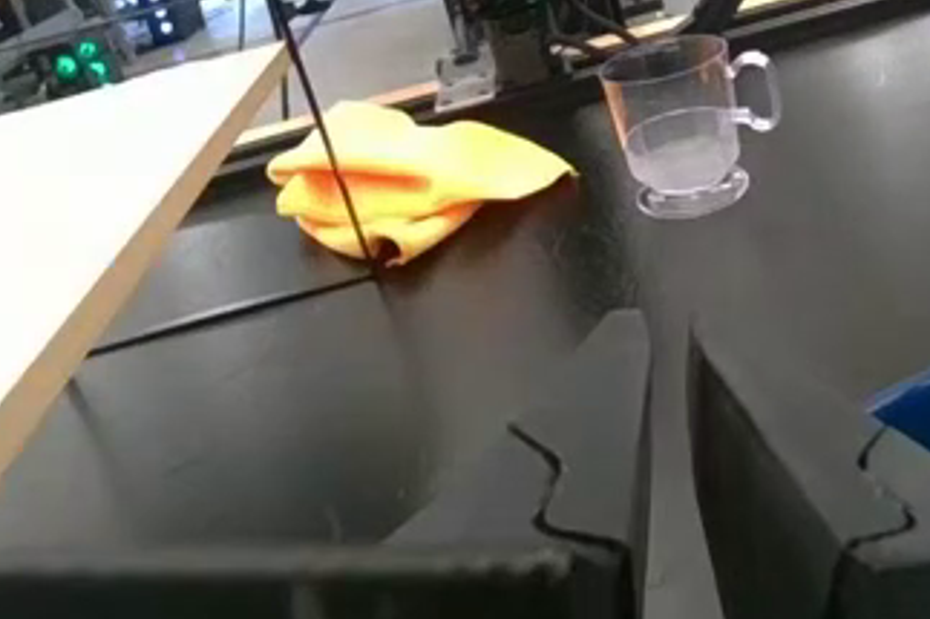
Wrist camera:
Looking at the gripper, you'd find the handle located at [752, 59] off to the right in this shot.
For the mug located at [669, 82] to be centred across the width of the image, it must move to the left.
